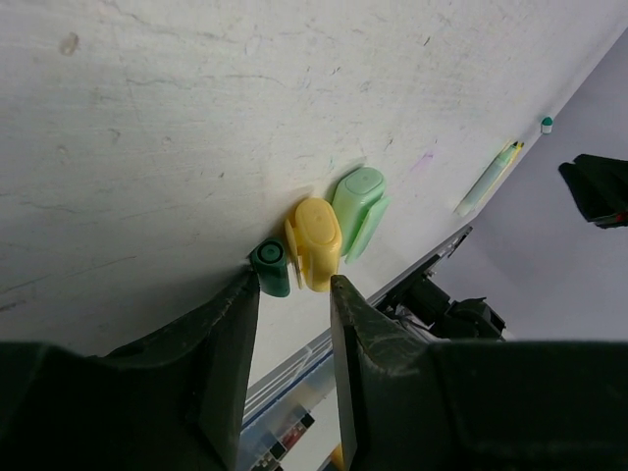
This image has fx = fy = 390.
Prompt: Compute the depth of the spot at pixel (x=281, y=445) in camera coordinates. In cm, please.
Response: 84.7 centimeters

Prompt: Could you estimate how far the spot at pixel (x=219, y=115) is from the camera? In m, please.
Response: 0.083 meters

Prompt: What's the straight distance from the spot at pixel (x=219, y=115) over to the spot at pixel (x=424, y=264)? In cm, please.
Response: 60.2 centimeters

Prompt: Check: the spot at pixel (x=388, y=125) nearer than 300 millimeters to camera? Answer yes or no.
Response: yes

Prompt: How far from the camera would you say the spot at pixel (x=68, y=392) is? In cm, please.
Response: 4.2 centimeters

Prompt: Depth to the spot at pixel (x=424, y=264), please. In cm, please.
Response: 64.1 centimeters

